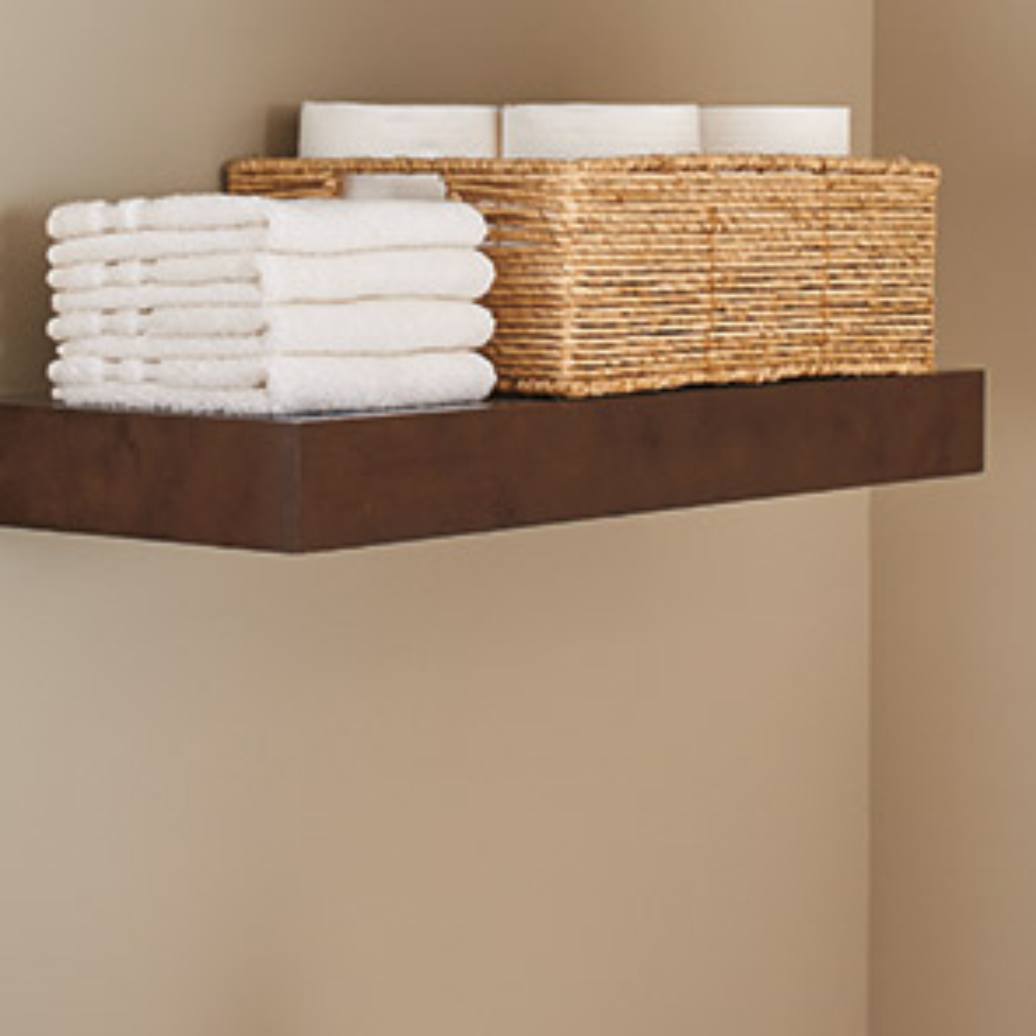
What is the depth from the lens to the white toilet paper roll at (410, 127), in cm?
179.2
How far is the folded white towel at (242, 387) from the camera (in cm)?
159.2
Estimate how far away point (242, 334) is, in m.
1.595
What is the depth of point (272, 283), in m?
1.598
